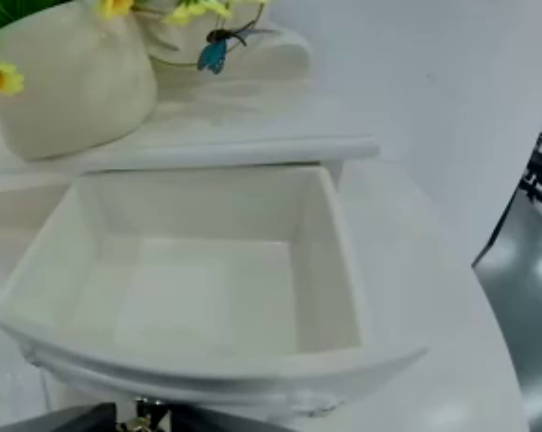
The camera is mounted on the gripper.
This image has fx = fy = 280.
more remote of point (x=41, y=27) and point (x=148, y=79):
point (x=148, y=79)
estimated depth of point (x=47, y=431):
4.8 cm
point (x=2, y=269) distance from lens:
16.1 cm
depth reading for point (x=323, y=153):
15.2 cm
